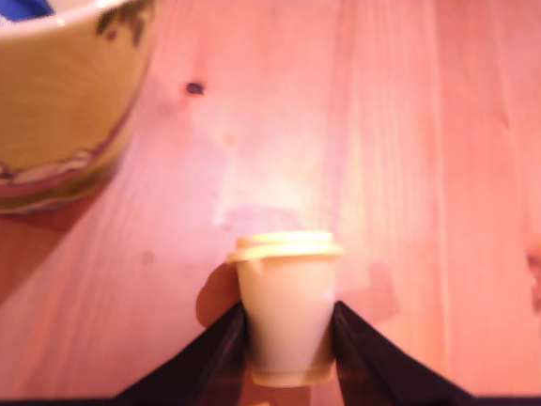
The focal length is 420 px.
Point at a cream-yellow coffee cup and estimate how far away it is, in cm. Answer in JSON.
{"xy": [285, 278], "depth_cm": 11.0}
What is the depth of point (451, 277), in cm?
17.6
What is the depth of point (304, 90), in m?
0.189
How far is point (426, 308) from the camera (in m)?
0.166
